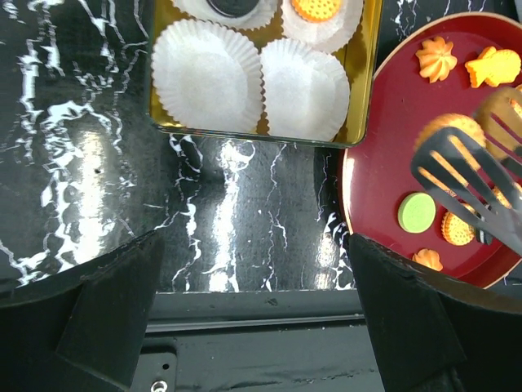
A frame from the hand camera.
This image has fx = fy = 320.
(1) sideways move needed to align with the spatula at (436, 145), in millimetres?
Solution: right by 101 millimetres
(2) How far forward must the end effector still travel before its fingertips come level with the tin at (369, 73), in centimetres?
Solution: roughly 16.1 centimetres
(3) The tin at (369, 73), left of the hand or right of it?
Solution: right
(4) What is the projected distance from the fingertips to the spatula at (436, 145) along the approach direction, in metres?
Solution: roughly 0.058 metres
